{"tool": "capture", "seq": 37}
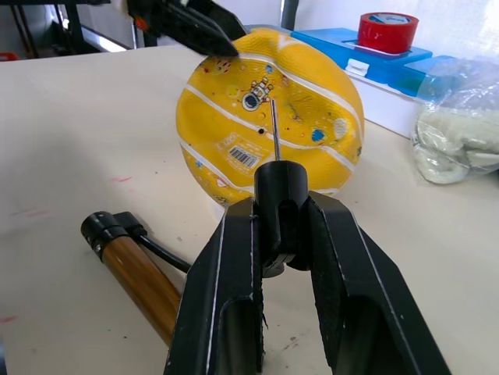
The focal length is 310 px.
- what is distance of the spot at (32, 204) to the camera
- The distance between the camera and the spot at (32, 204) comes out to 30.8 cm.
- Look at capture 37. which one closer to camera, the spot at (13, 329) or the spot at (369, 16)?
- In the depth comparison of the spot at (13, 329) and the spot at (369, 16), the closer one is the spot at (13, 329).
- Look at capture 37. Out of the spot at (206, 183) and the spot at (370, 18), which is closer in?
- Between the spot at (206, 183) and the spot at (370, 18), the lens is nearest to the spot at (206, 183).
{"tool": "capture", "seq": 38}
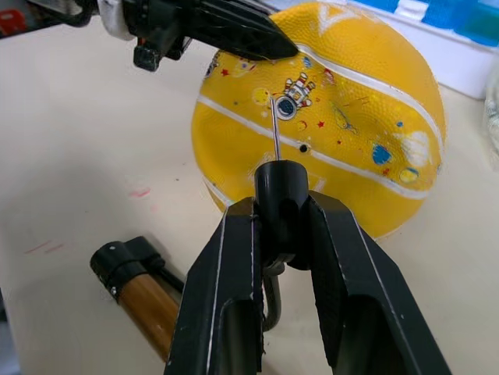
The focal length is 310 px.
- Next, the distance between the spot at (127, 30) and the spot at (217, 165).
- The direct distance between the spot at (127, 30) and the spot at (217, 165) works out to 10.1 cm.
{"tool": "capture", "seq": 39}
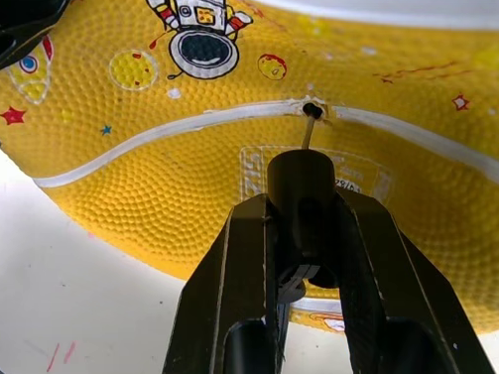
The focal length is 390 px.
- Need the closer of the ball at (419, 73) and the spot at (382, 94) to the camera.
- Looking at the ball at (419, 73) and the spot at (382, 94), the camera sits closer to the ball at (419, 73).
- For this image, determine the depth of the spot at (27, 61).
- The spot at (27, 61) appears at a camera distance of 10.4 cm.
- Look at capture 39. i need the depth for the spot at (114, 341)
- The spot at (114, 341) has a depth from the camera of 24.8 cm.
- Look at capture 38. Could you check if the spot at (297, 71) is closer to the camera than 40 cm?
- yep
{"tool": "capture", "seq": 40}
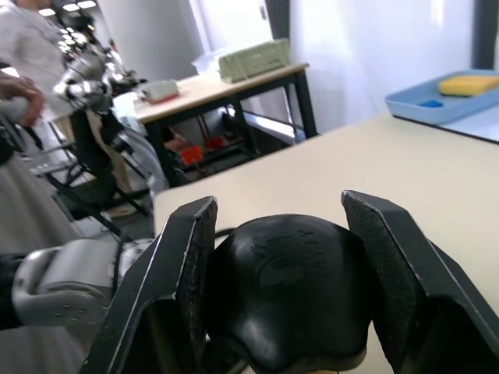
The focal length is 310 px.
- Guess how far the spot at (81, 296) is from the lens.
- The spot at (81, 296) appears at a camera distance of 23.8 cm.
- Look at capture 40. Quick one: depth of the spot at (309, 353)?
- In camera coordinates, the spot at (309, 353) has a depth of 6.1 cm.
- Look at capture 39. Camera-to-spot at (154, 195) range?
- The estimated depth of the spot at (154, 195) from the camera is 13.1 cm.
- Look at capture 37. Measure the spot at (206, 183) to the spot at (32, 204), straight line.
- In the real scene, the spot at (206, 183) and the spot at (32, 204) are separated by 18.9 cm, point to point.
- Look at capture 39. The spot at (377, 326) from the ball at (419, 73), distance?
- The distance separating the spot at (377, 326) and the ball at (419, 73) is roughly 4.6 cm.
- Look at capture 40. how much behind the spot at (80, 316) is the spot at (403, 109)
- The camera's distance to the spot at (403, 109) is greater than its distance to the spot at (80, 316) by 37.7 cm.
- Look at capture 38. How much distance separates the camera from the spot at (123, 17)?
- In camera coordinates, the spot at (123, 17) has a depth of 18.4 cm.
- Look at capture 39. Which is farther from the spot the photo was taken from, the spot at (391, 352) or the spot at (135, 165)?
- Of the spot at (391, 352) and the spot at (135, 165), the one sitting further away is the spot at (135, 165).
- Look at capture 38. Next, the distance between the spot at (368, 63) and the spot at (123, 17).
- The distance separating the spot at (368, 63) and the spot at (123, 17) is roughly 14.7 cm.
